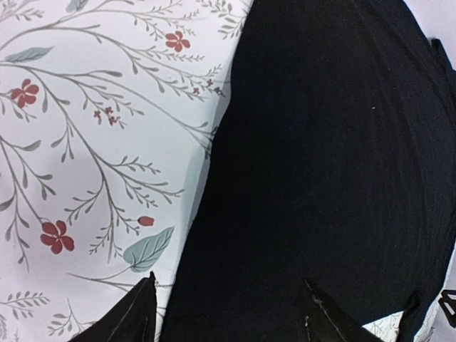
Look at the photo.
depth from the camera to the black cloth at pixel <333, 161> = 6.9 inches
